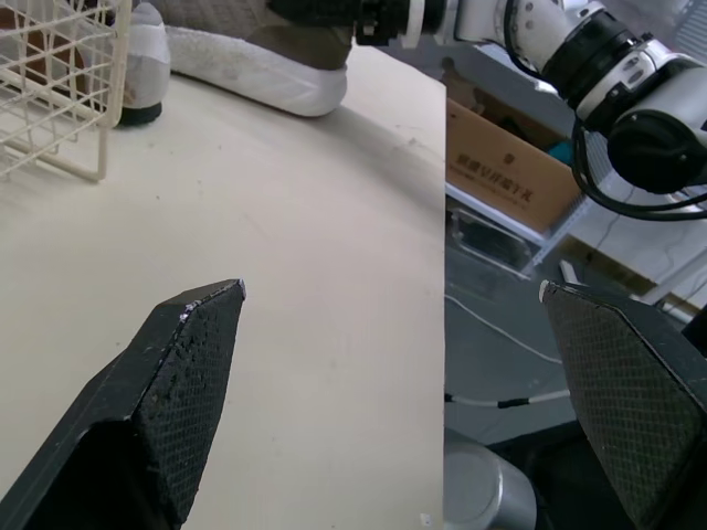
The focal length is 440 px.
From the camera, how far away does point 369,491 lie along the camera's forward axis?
0.182m

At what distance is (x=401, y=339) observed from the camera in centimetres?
25.3

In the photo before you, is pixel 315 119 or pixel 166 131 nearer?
pixel 166 131

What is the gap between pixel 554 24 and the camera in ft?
1.092

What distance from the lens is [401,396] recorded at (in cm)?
22.4

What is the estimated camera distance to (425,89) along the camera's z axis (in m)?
0.609

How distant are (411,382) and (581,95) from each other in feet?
0.878

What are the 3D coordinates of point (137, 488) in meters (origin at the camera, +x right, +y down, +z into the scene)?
(-0.031, 0.031, 0.060)

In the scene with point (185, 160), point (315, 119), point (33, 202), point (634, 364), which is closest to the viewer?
point (634, 364)

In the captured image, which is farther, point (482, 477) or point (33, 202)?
point (482, 477)

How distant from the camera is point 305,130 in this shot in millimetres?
374

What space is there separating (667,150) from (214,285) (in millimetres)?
327

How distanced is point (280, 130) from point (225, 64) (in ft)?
0.212

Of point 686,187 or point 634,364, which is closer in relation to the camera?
point 634,364

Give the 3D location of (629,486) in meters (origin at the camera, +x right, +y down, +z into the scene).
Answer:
(0.045, 0.037, 0.071)

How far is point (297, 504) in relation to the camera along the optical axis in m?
0.166

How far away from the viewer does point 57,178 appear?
22.6 cm

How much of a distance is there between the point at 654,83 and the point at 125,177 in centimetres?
36.2

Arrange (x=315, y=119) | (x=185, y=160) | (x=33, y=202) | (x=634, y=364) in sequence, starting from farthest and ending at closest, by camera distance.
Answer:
(x=315, y=119)
(x=185, y=160)
(x=33, y=202)
(x=634, y=364)

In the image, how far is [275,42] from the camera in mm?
340

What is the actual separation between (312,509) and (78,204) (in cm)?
18.4

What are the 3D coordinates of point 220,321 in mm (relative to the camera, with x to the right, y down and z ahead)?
(-26, 11, 85)

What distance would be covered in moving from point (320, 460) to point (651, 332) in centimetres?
14.7
